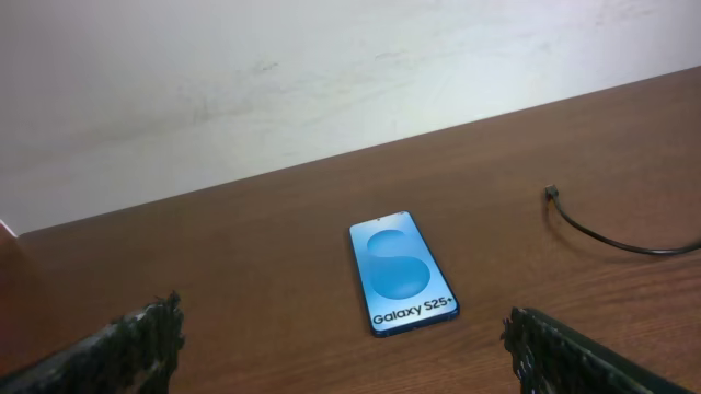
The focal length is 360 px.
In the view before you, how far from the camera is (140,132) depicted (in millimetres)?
583

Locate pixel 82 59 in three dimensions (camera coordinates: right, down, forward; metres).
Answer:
(-0.400, -0.206, 0.525)

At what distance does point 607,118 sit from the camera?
53.0 cm

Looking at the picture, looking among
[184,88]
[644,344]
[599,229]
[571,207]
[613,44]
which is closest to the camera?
[644,344]

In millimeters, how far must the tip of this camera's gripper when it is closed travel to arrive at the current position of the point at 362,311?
236

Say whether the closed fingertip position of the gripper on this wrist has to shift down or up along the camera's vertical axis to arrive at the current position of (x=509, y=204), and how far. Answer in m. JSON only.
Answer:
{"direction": "up", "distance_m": 0.026}

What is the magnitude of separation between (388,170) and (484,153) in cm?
14.3

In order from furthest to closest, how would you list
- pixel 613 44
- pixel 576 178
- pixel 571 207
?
pixel 613 44 > pixel 576 178 > pixel 571 207

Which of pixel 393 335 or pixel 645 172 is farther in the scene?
pixel 645 172

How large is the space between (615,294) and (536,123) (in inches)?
14.48

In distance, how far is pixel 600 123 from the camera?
0.525 m

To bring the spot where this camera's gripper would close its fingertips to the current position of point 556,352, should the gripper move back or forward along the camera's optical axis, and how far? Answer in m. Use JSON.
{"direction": "back", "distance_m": 0.019}

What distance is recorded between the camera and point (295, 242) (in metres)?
0.436

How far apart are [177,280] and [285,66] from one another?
0.351m

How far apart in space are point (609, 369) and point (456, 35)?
0.590 meters

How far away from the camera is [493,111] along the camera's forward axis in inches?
24.79

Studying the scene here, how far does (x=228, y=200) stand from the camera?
576 millimetres

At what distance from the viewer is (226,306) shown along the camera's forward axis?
365 mm

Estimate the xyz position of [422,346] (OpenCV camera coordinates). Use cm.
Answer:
(5.6, 11.6, 27.7)

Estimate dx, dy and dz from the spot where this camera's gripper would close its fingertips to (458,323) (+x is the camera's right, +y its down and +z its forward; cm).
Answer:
(8.8, 6.8, 19.3)

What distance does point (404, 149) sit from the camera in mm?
599

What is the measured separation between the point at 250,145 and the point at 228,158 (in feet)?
0.152

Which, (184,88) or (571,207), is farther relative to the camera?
(184,88)

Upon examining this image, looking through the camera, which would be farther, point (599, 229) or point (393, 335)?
point (599, 229)

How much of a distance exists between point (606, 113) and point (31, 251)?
94.9 cm

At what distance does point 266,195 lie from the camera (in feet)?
1.844

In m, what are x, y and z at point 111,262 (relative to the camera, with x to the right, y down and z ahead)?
(-0.335, 0.090, 0.492)
